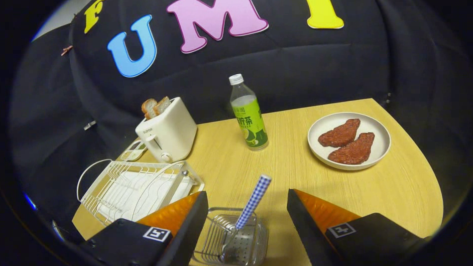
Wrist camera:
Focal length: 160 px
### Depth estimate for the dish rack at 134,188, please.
Its depth is about 37.4 centimetres.

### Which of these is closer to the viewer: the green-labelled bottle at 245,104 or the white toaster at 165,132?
the green-labelled bottle

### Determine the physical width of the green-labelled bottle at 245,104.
5.6 centimetres wide.

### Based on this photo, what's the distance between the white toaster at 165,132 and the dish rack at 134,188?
roughly 23.7 centimetres

